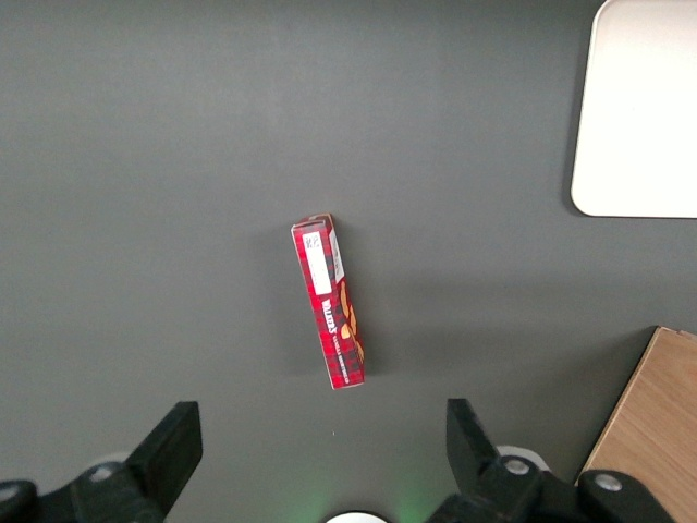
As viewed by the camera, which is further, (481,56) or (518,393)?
(518,393)

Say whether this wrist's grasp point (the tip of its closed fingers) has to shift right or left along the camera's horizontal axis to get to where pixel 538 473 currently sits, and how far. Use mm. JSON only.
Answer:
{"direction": "right", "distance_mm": 57}

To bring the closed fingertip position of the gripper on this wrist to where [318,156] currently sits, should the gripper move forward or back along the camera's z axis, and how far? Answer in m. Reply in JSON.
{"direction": "forward", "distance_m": 0.408}

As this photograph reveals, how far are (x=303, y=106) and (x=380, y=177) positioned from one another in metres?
0.138

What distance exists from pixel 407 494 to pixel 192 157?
0.618 meters

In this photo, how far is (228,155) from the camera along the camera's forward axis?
0.576 meters

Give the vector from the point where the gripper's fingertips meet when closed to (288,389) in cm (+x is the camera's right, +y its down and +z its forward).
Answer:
(-8.6, 13.7, 49.2)

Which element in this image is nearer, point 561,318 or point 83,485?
point 83,485

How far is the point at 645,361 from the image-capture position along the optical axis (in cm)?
60.7

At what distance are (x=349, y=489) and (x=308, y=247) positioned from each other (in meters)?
0.438

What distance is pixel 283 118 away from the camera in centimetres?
56.1

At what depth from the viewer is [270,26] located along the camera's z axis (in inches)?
21.12

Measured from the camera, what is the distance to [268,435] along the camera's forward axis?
676mm

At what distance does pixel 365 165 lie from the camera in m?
0.571

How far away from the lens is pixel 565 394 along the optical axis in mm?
636

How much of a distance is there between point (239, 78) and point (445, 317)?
1.423ft

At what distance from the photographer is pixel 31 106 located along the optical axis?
1.879 feet

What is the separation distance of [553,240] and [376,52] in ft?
1.135

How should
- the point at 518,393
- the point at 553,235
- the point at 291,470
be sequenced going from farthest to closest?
the point at 291,470
the point at 518,393
the point at 553,235

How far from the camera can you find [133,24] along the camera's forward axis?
543 mm

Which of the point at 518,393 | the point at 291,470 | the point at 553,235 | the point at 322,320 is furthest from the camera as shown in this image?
the point at 291,470

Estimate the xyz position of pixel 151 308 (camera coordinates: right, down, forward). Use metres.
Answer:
(-0.301, 0.063, 0.635)

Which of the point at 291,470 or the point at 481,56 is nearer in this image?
the point at 481,56

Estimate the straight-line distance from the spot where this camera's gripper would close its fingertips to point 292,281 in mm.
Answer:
457

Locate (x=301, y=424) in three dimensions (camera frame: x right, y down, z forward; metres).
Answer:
(-0.080, 0.249, 0.668)

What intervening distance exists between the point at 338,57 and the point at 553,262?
15.83 inches

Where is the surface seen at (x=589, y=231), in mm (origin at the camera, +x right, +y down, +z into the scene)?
(327, -49, 577)
